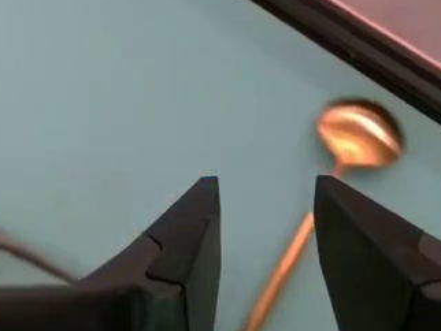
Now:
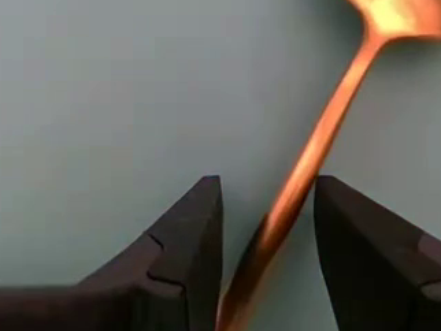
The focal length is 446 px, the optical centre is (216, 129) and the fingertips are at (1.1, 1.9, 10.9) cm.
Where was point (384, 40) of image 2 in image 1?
[344, 170]
